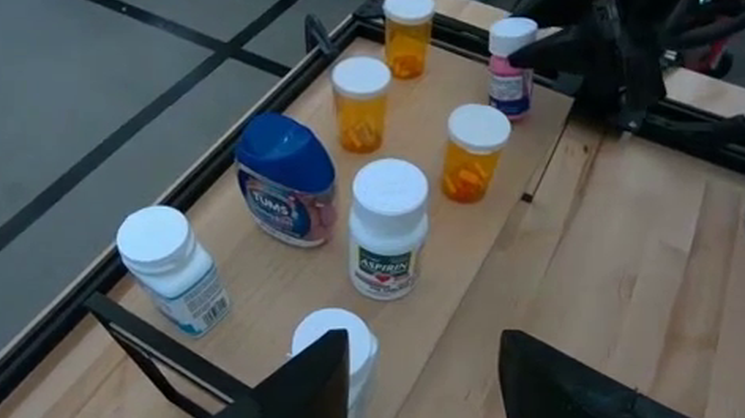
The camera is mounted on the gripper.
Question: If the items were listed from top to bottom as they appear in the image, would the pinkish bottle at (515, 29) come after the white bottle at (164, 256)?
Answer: no

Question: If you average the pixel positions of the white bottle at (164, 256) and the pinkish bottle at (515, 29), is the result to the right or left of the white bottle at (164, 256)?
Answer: right

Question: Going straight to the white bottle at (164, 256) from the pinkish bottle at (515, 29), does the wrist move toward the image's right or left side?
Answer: left

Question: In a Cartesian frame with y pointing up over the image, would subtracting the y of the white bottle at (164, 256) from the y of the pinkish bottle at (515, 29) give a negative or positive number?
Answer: positive

